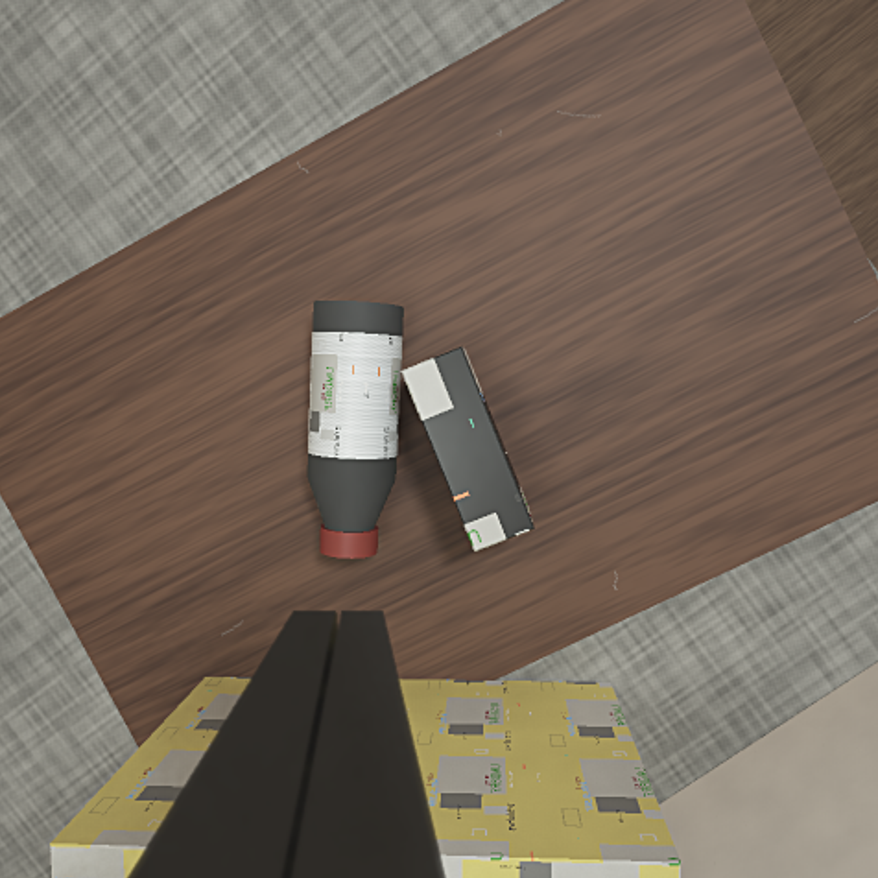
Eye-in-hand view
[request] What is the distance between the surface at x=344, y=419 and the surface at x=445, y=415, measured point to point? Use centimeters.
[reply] 5.2 cm
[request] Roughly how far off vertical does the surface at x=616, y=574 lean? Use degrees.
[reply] 90°
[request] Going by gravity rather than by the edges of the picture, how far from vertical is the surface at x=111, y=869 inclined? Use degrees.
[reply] 90°
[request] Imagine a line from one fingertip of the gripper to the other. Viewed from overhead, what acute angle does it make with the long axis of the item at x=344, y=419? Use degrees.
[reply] 87°
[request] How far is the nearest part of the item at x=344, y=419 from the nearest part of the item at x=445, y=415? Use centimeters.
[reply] 0.4 cm
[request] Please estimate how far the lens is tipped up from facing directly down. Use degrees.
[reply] 6°
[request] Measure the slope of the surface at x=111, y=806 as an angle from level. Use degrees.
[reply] 90°
